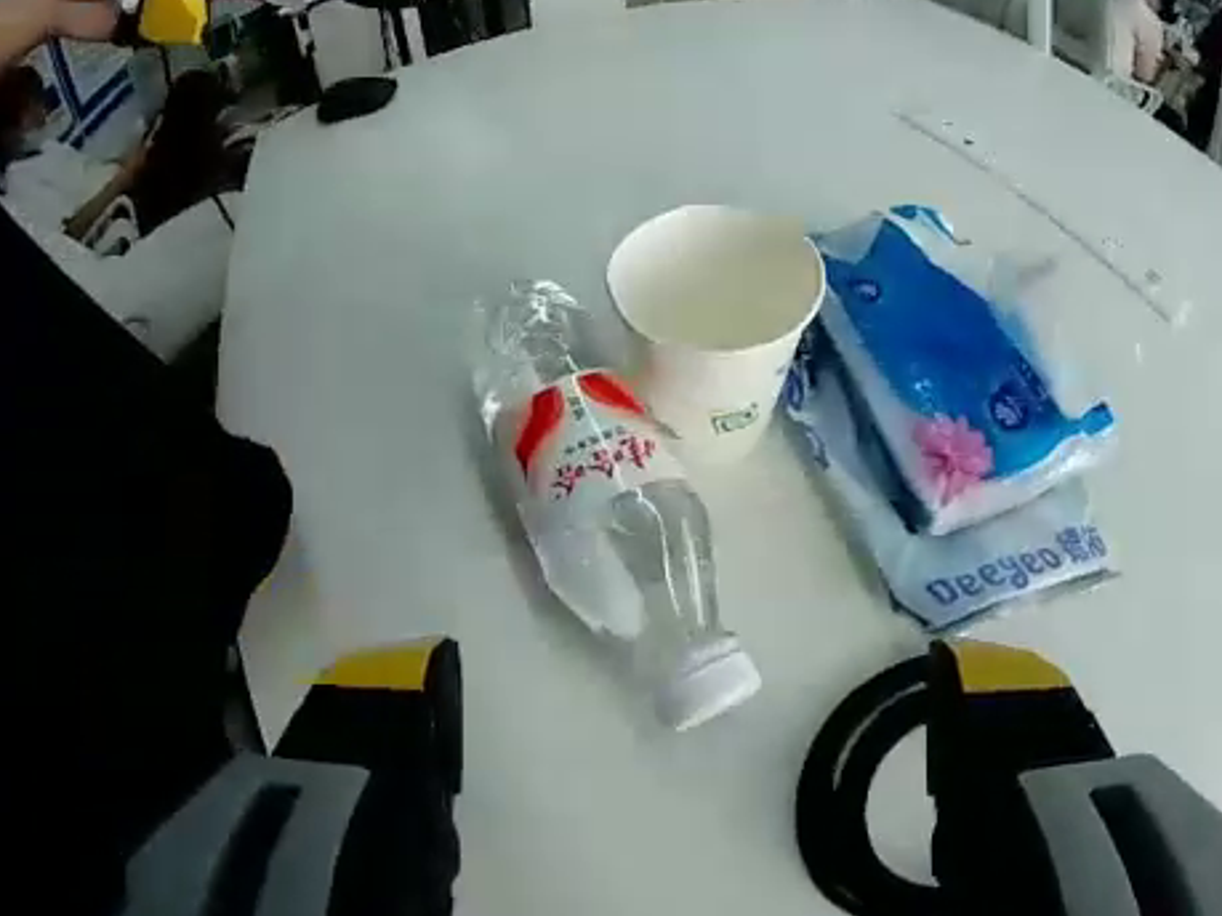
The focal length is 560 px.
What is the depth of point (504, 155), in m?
0.407
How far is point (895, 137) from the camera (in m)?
0.440
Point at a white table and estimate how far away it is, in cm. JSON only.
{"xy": [581, 94], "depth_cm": 48.1}
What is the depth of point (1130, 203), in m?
0.418
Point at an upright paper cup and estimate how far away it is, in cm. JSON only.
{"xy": [714, 320], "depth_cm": 22.0}
